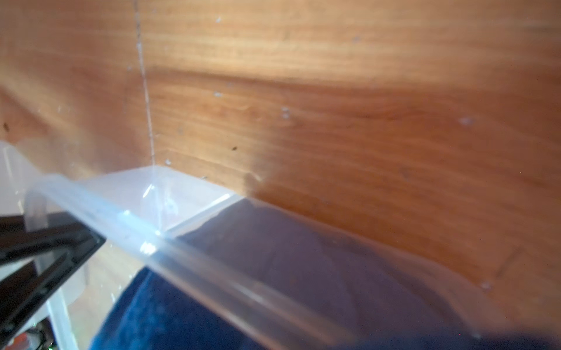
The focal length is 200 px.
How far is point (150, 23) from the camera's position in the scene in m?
0.107

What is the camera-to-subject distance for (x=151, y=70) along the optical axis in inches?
4.51

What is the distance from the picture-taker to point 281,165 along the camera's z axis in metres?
0.090

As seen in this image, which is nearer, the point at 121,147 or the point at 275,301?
the point at 275,301

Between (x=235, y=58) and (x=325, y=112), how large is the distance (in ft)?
0.155

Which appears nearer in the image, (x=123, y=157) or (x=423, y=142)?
(x=423, y=142)

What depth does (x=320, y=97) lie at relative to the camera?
0.250ft

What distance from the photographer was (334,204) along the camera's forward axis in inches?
3.26

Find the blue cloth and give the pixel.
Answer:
[182, 318]

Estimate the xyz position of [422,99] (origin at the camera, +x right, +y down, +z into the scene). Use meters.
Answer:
(0.047, -0.021, 0.063)

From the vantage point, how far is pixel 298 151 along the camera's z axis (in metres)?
0.085

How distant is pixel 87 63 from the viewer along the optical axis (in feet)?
0.468

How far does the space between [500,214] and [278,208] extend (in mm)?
77

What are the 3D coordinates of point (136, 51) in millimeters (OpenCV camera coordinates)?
(-82, -66, 117)

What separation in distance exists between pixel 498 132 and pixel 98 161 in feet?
0.784

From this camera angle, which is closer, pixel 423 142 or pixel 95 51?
pixel 423 142

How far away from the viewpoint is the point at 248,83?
8.9cm

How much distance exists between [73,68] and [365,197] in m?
0.224
